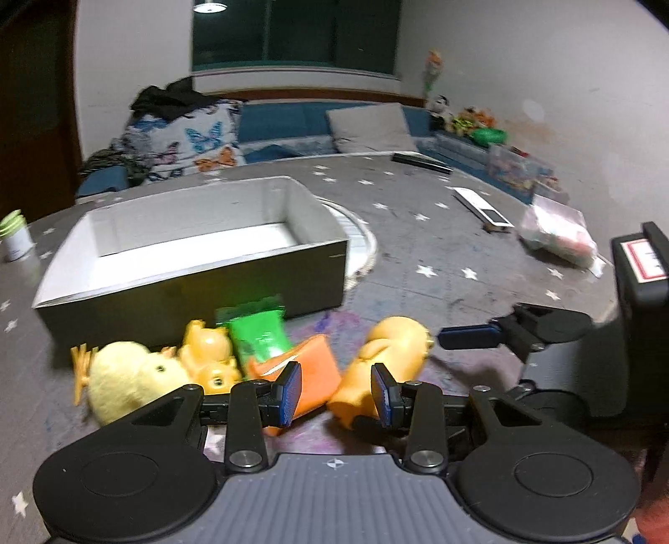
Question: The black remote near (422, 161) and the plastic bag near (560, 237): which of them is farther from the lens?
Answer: black remote

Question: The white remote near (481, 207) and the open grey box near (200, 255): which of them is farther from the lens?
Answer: white remote

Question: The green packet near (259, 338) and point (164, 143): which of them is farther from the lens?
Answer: point (164, 143)

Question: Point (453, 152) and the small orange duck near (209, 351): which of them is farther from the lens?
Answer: point (453, 152)

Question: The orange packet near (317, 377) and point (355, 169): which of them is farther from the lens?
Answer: point (355, 169)

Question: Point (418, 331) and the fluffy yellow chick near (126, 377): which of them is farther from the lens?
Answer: point (418, 331)

